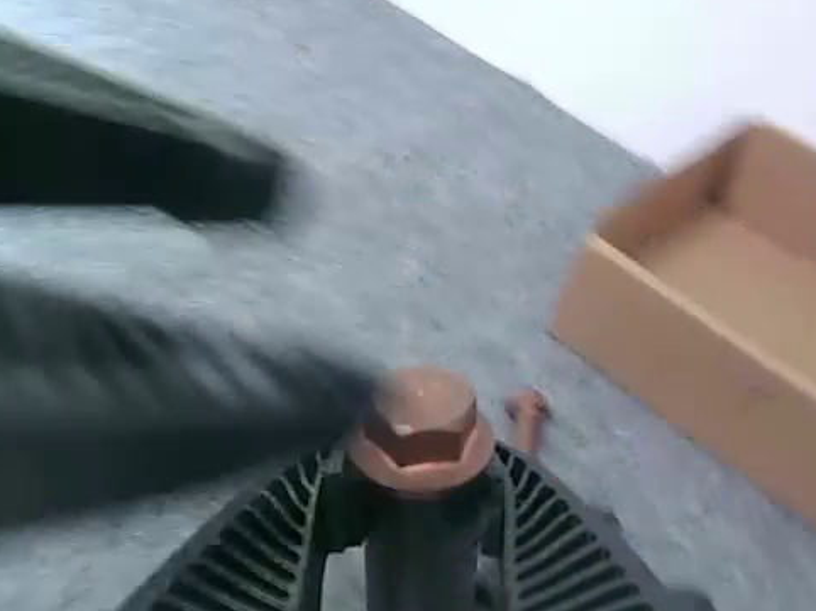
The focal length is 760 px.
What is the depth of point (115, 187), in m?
0.106
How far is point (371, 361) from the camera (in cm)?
37.0
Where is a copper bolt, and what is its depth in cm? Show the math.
Position in the image: (527, 408)
Endpoints: (522, 392), (538, 445)
Size in pixels = √((538 − 522)² + (445 − 392)²) = 55 px
Physical size ≈ 2.6 cm
Depth = focal length × physical size / size in pixels = 760 × 2.6 / 55 = 35.9 cm
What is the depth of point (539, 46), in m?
0.553
